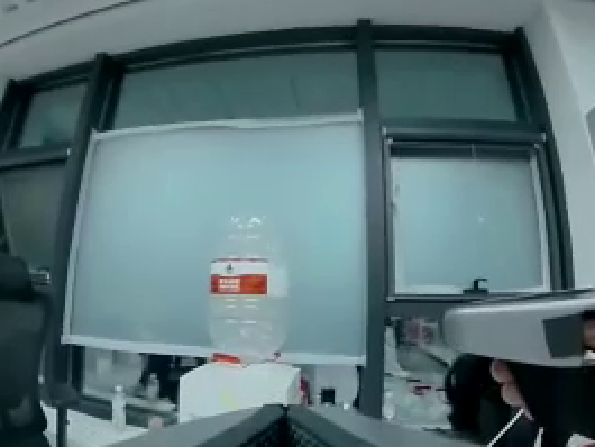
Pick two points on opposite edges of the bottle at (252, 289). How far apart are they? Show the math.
Actual span ≈ 21.6 cm
Edges: (209, 289), (286, 289)
Span in pixels = 286 − 209 = 77 px
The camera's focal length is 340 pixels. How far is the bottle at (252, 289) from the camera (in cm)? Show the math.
Distance from the camera = focal length × actual span ÷ span in pixels = 340 × 21.6 ÷ 77 = 95.4 cm
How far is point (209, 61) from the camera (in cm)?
192.4
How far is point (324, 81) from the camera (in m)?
1.77
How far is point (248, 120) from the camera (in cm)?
171.2
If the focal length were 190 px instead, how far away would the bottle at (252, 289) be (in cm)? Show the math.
Distance from the camera = focal length × actual span ÷ span in pixels = 190 × 21.6 ÷ 77 = 53.3 cm
